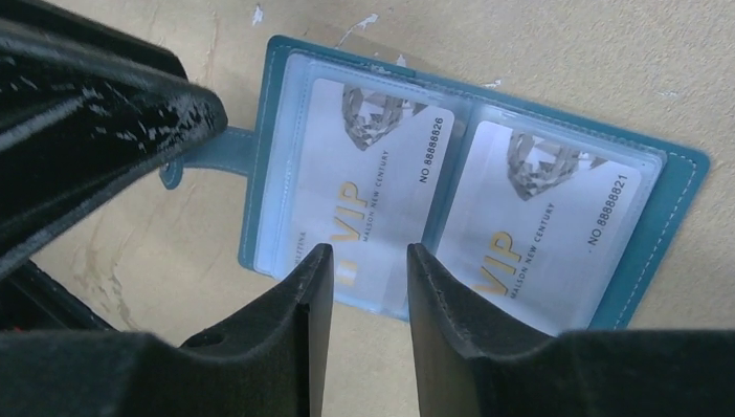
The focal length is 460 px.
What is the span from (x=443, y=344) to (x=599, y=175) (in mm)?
98

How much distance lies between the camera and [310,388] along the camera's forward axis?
8.8 cm

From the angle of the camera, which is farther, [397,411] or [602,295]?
[397,411]

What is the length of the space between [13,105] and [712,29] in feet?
0.596

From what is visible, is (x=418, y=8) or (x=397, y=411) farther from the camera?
(x=397, y=411)

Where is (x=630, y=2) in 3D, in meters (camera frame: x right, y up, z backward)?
(0.082, 0.064, -0.138)

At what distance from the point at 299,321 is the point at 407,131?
0.312ft

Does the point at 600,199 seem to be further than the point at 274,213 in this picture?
No

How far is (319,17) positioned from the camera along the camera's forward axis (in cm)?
18.6

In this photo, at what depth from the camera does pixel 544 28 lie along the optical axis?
15.0cm

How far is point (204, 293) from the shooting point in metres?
0.258

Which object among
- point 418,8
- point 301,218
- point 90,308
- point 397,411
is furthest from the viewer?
point 90,308

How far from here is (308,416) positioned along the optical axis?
0.087 metres

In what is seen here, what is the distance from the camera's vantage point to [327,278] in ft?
0.415

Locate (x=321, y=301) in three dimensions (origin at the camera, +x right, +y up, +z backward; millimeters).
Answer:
(-11, -23, -114)

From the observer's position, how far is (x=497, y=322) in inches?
3.22

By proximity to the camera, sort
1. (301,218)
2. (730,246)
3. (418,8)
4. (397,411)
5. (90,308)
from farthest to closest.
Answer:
(90,308)
(397,411)
(301,218)
(418,8)
(730,246)

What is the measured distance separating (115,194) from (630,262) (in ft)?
0.511

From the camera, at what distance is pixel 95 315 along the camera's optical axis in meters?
0.314

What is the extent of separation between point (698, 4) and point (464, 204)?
0.304 feet

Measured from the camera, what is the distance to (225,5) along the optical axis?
0.205m

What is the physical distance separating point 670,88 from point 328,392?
20.0 centimetres

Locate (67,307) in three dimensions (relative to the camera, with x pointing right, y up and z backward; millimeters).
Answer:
(-210, -69, -318)
